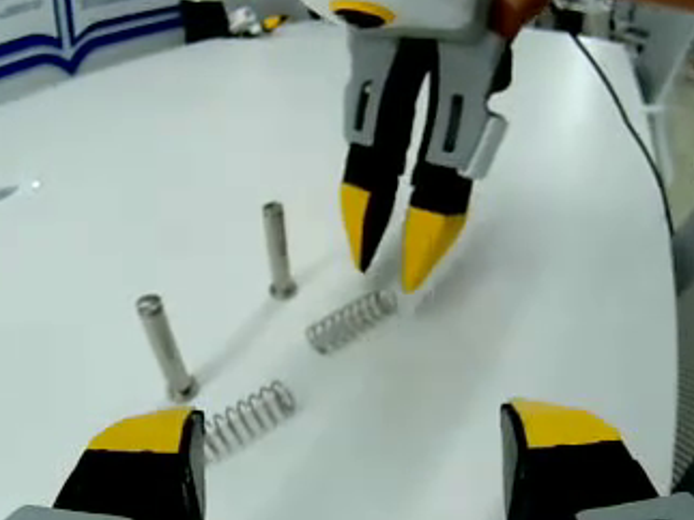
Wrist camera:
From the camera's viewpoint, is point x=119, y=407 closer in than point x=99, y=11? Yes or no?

Yes

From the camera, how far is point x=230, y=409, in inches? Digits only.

8

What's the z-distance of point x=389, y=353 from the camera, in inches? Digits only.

9

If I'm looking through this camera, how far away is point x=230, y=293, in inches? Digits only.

11

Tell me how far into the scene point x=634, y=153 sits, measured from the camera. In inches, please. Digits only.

17

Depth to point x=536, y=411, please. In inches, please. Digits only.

4

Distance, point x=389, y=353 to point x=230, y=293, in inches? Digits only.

4

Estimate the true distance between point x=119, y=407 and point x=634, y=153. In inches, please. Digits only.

21

